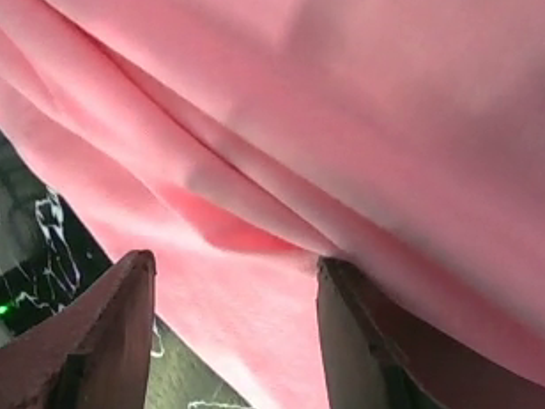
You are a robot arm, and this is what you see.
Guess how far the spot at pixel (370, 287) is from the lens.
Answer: roughly 12.0 cm
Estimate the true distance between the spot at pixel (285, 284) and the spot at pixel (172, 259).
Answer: roughly 3.8 cm
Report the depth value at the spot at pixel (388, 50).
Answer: roughly 11.5 cm
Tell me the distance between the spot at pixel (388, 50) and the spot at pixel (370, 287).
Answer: roughly 4.0 cm
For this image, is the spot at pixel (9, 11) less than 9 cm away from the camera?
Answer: no
